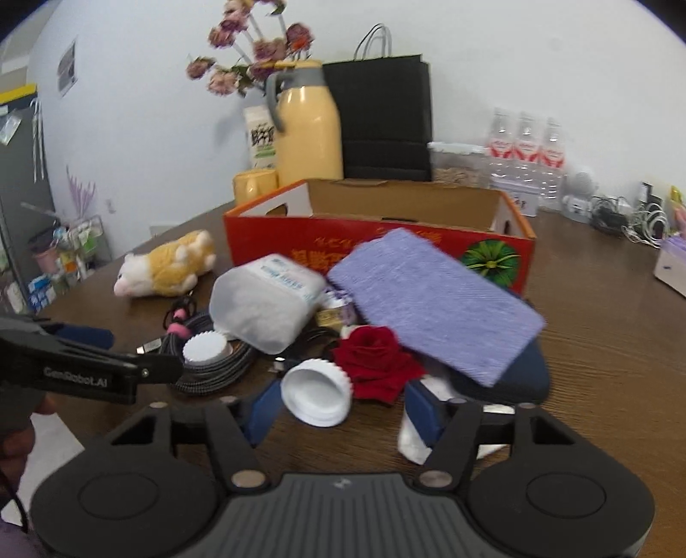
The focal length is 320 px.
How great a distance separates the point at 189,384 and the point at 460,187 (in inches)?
17.23

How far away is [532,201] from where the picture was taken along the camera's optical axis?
540mm

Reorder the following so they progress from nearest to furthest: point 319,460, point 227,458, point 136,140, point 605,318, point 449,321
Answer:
point 227,458 → point 319,460 → point 449,321 → point 605,318 → point 136,140

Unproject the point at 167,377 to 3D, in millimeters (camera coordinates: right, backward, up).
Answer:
(-111, -176, -43)

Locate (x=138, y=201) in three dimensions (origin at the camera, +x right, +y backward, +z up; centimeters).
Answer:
(-95.6, -119.6, 50.0)

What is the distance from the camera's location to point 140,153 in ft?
3.42

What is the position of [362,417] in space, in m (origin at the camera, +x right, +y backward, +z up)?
(0.012, -0.189, -0.067)

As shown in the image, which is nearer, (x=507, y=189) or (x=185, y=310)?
(x=185, y=310)

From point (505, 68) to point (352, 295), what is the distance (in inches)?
27.86

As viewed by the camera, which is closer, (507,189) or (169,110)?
(507,189)

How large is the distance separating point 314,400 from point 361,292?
8.1 cm

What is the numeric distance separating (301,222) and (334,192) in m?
0.23

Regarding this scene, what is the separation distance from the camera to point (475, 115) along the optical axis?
596 millimetres

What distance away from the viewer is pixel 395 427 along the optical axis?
0.594 ft

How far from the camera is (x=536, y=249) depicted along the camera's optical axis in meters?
0.41

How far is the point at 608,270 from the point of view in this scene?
348mm

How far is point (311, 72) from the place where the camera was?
49.8 centimetres

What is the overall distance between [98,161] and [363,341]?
5.986 ft

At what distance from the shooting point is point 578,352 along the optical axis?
0.717ft

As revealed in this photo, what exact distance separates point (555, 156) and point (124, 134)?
5.265ft

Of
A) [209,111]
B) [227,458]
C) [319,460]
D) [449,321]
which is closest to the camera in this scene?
[227,458]

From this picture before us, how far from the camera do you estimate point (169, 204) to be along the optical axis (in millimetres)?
1127

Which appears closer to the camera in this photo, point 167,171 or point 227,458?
point 227,458
